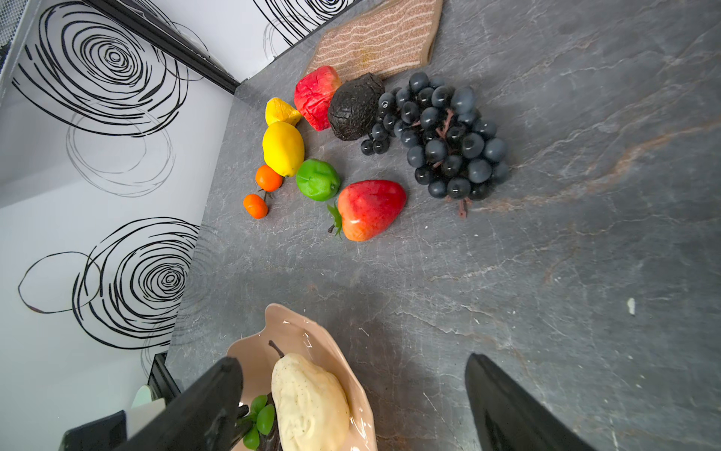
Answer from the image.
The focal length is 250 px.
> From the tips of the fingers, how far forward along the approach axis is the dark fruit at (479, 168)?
131 mm
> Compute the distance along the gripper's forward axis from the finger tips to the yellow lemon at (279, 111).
392 mm
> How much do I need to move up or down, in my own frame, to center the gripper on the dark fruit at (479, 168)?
35 mm up
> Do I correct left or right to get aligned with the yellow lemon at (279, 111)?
left
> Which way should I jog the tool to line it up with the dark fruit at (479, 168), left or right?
right
